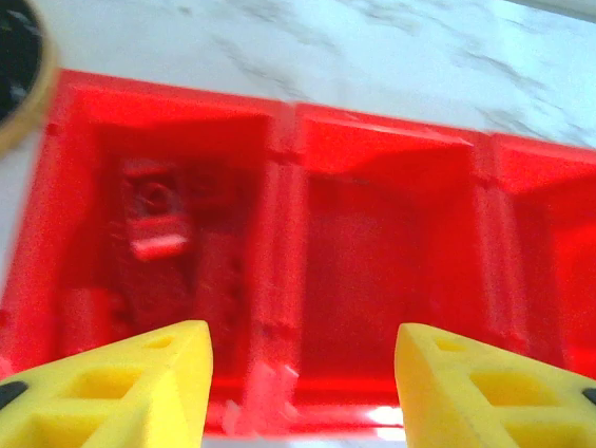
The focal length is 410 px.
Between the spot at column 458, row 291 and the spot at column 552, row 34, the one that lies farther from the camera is the spot at column 552, row 34.
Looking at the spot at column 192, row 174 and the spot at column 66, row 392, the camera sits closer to the spot at column 66, row 392.
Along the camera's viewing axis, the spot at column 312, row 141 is 248 mm out.
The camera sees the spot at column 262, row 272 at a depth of 202 mm.
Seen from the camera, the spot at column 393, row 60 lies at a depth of 349 mm.
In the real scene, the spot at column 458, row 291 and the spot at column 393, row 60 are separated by 207 mm, point to point.
